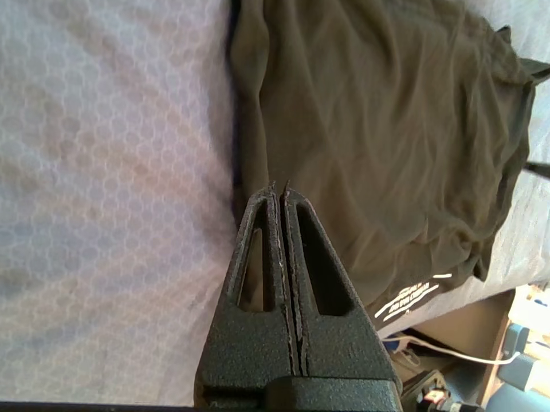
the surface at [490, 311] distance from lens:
118.0 cm.
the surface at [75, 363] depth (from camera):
17.4 cm.
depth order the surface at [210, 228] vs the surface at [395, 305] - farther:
The surface at [395, 305].
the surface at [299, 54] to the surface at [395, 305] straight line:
30.4 cm.
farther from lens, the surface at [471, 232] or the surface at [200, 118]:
The surface at [471, 232].
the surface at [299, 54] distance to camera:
20.6 cm.
